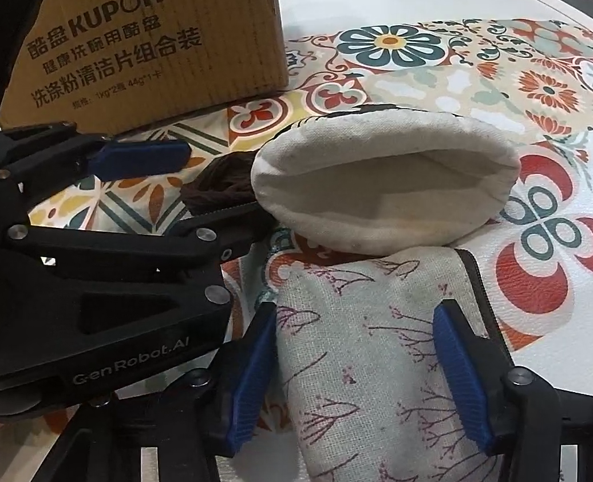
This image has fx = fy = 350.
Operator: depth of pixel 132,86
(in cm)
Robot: 19.7 centimeters
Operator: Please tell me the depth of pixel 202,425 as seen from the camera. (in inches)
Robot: 2.7 inches
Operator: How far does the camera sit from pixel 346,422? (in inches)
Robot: 3.2 inches
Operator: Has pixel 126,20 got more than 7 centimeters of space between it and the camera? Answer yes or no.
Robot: yes
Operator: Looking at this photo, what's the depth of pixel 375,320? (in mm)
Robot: 109 millimeters
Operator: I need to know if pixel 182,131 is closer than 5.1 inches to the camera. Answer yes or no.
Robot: no
